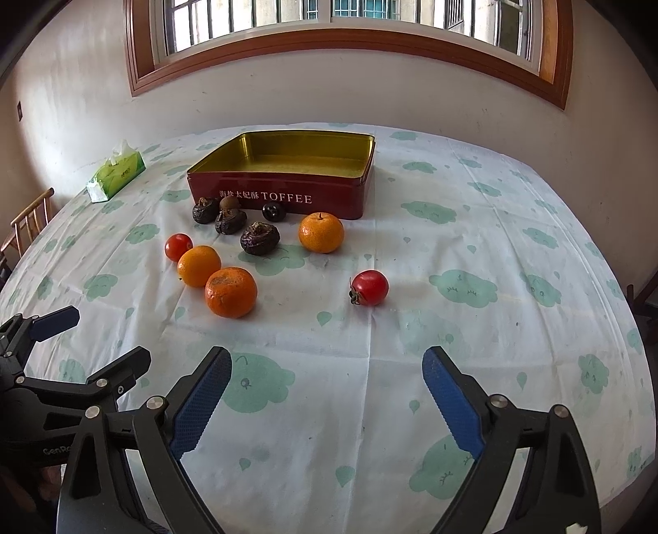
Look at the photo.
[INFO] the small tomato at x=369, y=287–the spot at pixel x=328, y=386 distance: 77 mm
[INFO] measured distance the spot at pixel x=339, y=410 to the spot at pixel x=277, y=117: 801 mm
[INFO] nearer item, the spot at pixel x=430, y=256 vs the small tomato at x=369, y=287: the small tomato at x=369, y=287
